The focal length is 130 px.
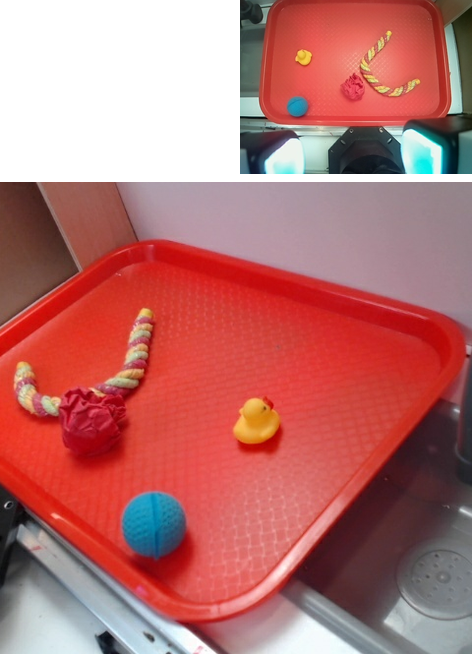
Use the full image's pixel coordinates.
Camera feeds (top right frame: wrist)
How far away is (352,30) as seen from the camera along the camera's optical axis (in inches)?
11.64

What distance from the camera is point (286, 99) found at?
0.281 metres

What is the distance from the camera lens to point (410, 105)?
0.287 m

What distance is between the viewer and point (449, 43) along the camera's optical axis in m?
0.312

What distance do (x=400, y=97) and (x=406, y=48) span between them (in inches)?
4.40

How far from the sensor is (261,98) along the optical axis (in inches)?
10.49

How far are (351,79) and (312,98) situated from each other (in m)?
0.095

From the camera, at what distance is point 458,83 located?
12.04 inches

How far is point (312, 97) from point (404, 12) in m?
0.288

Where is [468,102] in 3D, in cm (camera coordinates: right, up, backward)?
(25.9, -3.5, -28.7)

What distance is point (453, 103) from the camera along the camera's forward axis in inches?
11.81

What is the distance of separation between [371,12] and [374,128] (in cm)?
25.8

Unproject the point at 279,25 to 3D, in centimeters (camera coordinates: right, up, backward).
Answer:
(-17.7, 14.4, -29.2)

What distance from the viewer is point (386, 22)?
0.984 ft

